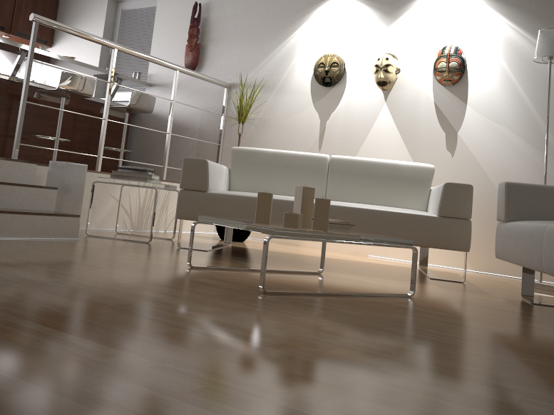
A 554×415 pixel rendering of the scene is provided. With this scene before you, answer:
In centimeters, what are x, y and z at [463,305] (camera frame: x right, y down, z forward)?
(79, 41, 277)

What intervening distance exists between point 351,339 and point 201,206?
2274 millimetres

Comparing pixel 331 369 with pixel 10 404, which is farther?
pixel 331 369

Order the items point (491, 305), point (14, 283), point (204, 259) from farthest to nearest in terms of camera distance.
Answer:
point (204, 259)
point (491, 305)
point (14, 283)

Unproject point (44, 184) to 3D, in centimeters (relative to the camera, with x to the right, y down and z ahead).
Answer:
(-167, -16, 446)

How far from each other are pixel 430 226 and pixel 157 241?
185 centimetres

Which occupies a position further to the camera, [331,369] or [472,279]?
[472,279]

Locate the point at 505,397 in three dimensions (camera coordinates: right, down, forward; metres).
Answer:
(0.46, 0.38, 1.36)

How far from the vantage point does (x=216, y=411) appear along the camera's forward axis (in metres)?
1.06

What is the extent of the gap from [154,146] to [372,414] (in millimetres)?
5808

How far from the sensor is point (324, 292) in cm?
261

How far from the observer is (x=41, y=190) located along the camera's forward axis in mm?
3859

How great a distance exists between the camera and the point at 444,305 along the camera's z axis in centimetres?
272

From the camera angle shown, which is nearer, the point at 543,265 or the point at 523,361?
the point at 523,361

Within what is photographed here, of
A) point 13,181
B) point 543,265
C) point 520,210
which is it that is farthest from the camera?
point 13,181

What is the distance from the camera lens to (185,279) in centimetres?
260

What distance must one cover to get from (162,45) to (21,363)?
19.5 ft

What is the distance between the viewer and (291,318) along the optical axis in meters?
1.98

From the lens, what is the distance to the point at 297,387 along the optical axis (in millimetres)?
1250

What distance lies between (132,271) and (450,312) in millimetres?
1285

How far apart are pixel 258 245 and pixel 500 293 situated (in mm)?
2111

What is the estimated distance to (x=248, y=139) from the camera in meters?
6.00

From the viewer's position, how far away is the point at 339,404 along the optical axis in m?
1.17
